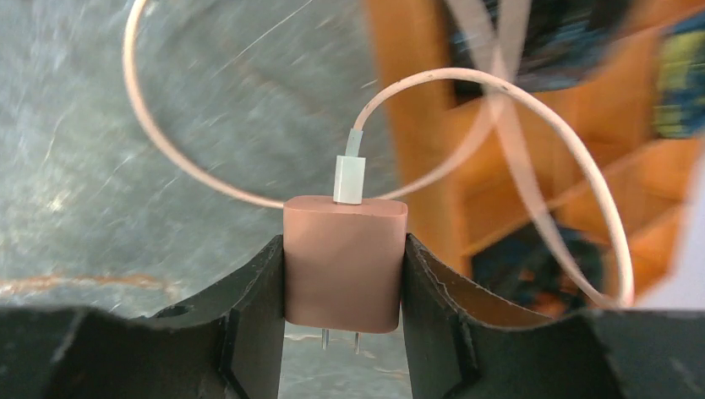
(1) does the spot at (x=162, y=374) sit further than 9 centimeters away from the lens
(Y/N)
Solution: N.
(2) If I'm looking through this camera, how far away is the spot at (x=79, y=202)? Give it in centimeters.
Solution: 15.5
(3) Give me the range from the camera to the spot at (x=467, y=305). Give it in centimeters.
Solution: 7.7
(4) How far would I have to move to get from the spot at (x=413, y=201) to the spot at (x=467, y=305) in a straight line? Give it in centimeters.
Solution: 15.0
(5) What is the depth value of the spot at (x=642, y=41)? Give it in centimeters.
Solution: 22.7
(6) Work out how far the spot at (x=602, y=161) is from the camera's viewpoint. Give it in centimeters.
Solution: 25.1
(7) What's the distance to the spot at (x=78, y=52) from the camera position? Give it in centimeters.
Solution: 13.9
